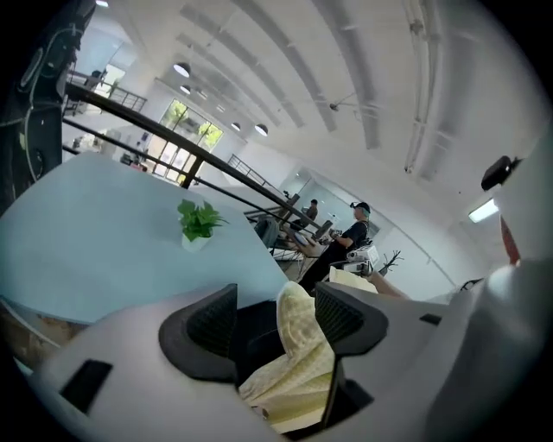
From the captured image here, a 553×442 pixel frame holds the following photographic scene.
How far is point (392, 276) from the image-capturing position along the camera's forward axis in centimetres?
217.4

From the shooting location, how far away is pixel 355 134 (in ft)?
9.894

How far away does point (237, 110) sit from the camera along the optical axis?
17.325 feet

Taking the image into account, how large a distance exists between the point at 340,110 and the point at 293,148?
2.495m

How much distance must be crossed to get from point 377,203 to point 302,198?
302.3 cm

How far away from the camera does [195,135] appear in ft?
18.128

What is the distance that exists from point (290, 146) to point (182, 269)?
18.840 ft

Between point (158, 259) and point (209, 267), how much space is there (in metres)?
0.185

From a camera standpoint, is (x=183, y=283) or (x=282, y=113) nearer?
(x=183, y=283)

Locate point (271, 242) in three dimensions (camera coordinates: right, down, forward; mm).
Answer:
(-64, 231, 1433)

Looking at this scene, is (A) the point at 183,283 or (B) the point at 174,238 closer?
(A) the point at 183,283

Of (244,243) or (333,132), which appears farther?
(333,132)

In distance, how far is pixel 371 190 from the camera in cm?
320.6

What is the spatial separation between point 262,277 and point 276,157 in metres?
5.570

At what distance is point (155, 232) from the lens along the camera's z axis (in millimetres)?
390

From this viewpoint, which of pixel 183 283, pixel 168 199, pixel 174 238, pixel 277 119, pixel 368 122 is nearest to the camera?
pixel 183 283

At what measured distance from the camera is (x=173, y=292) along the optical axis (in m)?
0.282

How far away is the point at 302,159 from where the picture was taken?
4.554m

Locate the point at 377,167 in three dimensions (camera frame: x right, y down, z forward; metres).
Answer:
(2.865, -1.542, 3.090)

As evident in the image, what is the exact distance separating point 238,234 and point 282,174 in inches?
177.27

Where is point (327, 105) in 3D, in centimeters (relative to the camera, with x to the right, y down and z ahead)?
(138.1, -318.3, 277.3)

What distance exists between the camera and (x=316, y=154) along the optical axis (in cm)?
428.6

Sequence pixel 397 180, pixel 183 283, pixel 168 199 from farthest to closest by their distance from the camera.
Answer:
pixel 397 180, pixel 168 199, pixel 183 283
